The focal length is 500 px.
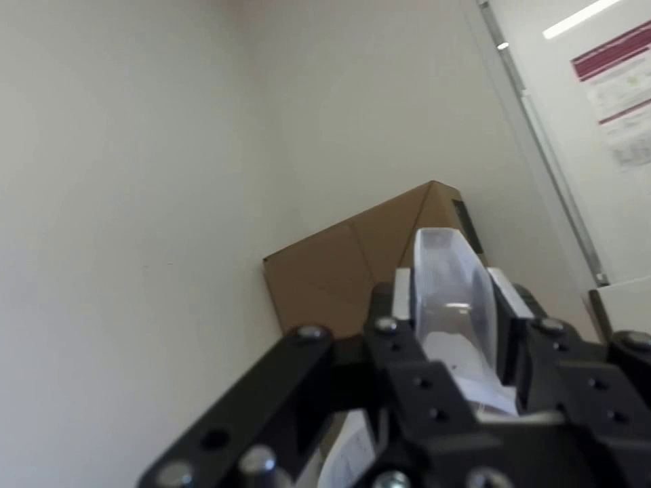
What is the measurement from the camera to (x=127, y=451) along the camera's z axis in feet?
2.282

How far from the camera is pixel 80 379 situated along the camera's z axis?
2.226ft

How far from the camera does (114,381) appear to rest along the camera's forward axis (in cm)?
72.1

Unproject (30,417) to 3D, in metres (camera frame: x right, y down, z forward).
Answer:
(-0.346, 0.205, 0.604)

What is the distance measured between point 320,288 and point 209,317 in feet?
0.971

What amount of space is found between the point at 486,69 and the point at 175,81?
741 millimetres

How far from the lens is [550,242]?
110.6cm

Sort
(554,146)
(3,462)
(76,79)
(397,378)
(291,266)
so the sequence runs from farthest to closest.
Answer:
(554,146) → (291,266) → (76,79) → (3,462) → (397,378)

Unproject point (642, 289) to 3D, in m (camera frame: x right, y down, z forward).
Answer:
(0.760, 0.110, 1.154)

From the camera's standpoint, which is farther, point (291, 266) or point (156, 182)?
point (291, 266)

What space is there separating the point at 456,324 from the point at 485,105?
1163 mm

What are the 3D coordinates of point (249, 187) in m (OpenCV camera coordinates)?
(-0.189, -0.143, 1.264)

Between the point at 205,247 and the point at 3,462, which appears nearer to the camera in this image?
the point at 3,462

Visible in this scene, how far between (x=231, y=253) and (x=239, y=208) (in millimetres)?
142

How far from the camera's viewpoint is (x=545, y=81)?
1.481 m

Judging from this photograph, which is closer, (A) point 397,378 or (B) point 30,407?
(A) point 397,378

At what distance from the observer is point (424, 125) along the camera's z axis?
4.153ft

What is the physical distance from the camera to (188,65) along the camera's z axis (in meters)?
1.241

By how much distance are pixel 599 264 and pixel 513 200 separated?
16.35 inches

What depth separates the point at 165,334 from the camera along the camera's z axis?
0.834 metres

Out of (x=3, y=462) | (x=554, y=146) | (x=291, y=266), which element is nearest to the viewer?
(x=3, y=462)

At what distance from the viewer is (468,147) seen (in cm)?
120.5

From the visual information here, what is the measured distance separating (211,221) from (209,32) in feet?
2.119
